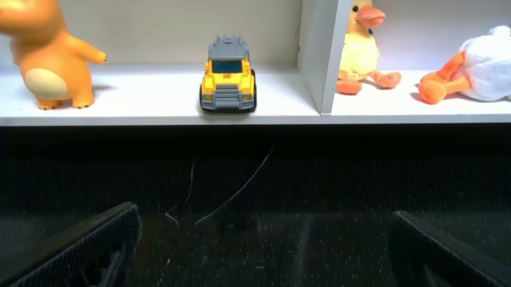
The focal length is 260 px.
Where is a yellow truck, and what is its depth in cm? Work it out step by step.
Pixel: (227, 94)
Edge pixels: (204, 73), (254, 73)
Apparent span = 254 - 204 = 50 px
Actual span ≈ 5.5 cm
Depth = focal length * actual span / apparent span = 260 * 5.5 / 50 = 28.6 cm
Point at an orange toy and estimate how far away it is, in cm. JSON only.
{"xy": [52, 54], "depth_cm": 27.1}
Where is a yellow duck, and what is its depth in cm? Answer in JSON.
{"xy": [361, 52], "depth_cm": 33.7}
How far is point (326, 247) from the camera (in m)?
0.257
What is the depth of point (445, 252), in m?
0.064
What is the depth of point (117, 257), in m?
0.094
